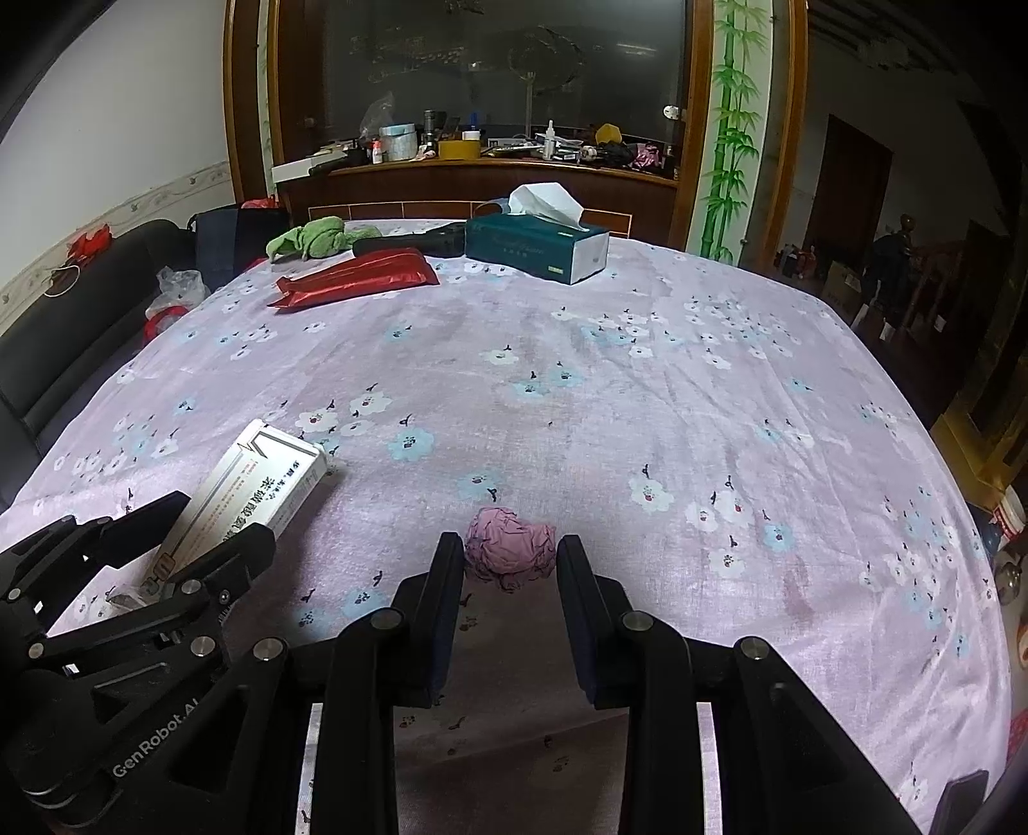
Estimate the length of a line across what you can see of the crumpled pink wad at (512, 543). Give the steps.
Real size ≈ 2.2 cm
Edges: (496, 584), (522, 519)
Apparent size = √((522 − 496)² + (584 − 519)²) = 70 px
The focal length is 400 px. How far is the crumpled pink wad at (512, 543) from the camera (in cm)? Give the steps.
Depth = focal length × real size / apparent size = 400 × 2.2 / 70 = 12.6 cm
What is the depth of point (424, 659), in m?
0.067
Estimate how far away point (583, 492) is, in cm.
19.2
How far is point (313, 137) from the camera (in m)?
0.933
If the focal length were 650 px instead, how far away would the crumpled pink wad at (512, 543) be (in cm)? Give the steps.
Depth = focal length × real size / apparent size = 650 × 2.2 / 70 = 20.4 cm
